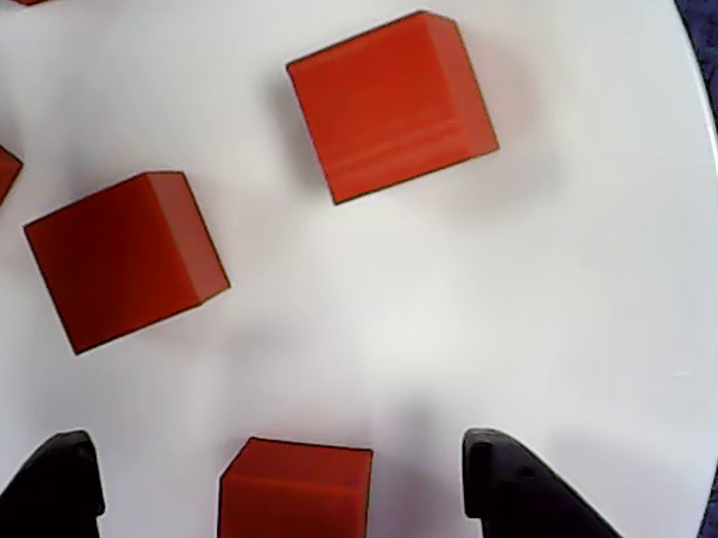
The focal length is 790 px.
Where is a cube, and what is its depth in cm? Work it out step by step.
Location: (291, 528)
Edge pixels: (218, 520), (366, 535)
Size in the image = √((366 − 218)² + (535 − 520)²) = 149 px
Real size ≈ 2.3 cm
Depth = focal length × real size / size in the image = 790 × 2.3 / 149 = 12.2 cm
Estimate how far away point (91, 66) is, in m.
0.123
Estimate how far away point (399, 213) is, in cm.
12.5
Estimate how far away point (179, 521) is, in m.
0.135
